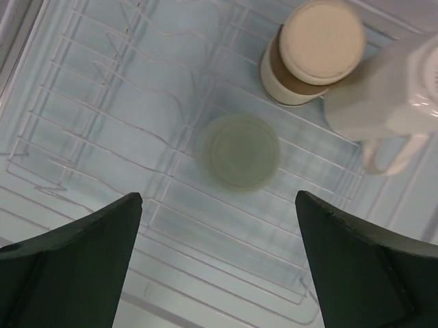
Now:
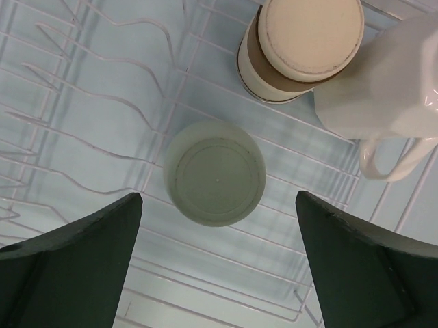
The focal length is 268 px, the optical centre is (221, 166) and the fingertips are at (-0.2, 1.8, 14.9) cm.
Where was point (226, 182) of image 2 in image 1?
[249, 155]
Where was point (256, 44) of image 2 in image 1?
[276, 53]
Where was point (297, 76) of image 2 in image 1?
[309, 80]
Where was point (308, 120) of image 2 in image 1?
[318, 123]
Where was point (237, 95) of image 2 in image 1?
[257, 98]
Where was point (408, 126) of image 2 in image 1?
[400, 124]
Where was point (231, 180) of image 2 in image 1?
[253, 154]
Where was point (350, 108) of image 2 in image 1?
[353, 110]
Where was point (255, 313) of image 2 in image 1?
[266, 295]
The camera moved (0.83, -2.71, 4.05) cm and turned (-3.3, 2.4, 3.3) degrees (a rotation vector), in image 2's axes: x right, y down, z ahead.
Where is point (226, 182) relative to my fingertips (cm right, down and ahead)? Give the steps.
Match in image 1: (249, 155)
Lens distortion: small
With the camera's turn undone = (249, 155) rotated by (3.3, -2.4, -3.3) degrees = (237, 138)
Parallax in y = 138 − 182 = -44 px
Pixels from centre = 138 − 166 = -28 px
Depth = (focal length × move down − pixels from centre × move ahead) ÷ parallax = (268 × (-2.71) − (-28) × 4.05) ÷ (-44) = (-726.28 − (-113.4)) ÷ (-44) = -612.88 ÷ (-44) = 13.9 cm
Right of the camera = (x − centre x) × depth ÷ focal length = (226 − 221) × 13.9 ÷ 268 = 0.3 cm
Down from the camera = (y − centre y) × depth ÷ focal length = (182 − 166) × 13.9 ÷ 268 = 0.8 cm
From the fingertips = (right, down, depth) − fingertips = (0.3, 0.8, 13.9) − (-0.2, 1.8, 14.9) = (0.5, -1.0, -1.0) cm
Between the fingers? maybe
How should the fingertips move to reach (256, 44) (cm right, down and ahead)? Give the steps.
Match in image 1: (276, 53)
Lens distortion: small, but there's too little parallax to triangulate reliably
Depth ≈ 17.3 cm
Right of the camera = (x − centre x) × depth ÷ focal length = (256 − 221) × 17.3 ÷ 268 = 2.3 cm
Down from the camera = (y − centre y) × depth ÷ focal length = (44 − 166) × 17.3 ÷ 268 = -7.9 cm
From the fingertips = (right, down, depth) − fingertips = (2.3, -7.9, 17.3) − (-0.2, 1.8, 14.9) = (2.5, -9.7, 2.4) cm
Between the fingers? no
